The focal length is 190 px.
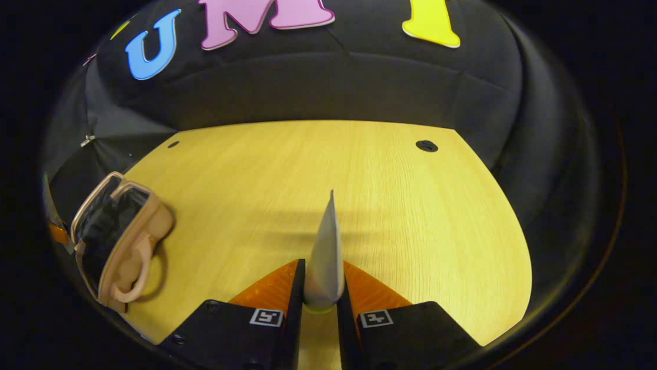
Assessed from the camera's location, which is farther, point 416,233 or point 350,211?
point 350,211

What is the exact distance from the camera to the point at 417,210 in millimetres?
258

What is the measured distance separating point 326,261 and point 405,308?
0.053 metres

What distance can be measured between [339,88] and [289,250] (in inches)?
17.34

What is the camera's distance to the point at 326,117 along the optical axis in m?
0.520

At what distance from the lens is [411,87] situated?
0.390 meters

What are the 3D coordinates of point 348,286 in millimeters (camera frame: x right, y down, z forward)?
(13, 69, 98)

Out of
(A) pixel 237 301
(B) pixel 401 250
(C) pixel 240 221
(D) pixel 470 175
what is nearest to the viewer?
(A) pixel 237 301

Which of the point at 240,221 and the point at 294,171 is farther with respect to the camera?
the point at 294,171

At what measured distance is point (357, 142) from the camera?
417 mm

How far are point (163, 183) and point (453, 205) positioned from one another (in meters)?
0.653

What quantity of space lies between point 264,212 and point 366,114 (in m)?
0.408

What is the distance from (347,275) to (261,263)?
0.143 m

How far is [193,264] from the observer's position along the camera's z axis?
0.645ft

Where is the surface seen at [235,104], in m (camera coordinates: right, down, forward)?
(-0.291, -0.294, 0.491)

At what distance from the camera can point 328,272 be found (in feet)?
0.304

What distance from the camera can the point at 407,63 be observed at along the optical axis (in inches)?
13.15

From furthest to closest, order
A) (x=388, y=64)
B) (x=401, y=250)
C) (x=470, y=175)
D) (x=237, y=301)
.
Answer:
(x=388, y=64)
(x=470, y=175)
(x=401, y=250)
(x=237, y=301)

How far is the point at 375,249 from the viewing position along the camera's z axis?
21.6 cm

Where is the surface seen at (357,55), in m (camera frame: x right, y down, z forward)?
(0.075, -0.346, 0.341)

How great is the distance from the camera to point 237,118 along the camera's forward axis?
545 mm

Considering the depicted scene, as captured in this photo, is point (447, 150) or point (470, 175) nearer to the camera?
point (470, 175)

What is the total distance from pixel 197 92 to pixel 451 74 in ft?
2.512
